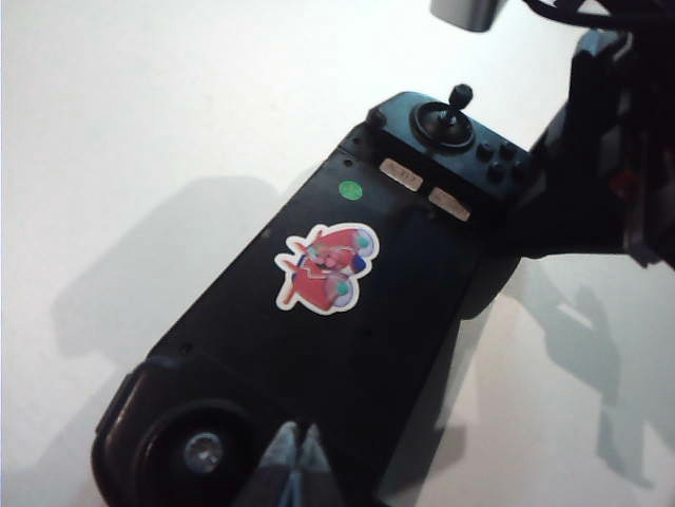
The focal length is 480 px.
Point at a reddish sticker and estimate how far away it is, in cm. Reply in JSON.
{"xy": [326, 266], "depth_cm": 17.1}
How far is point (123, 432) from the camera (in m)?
0.117
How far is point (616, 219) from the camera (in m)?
0.154
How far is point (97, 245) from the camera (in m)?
0.184
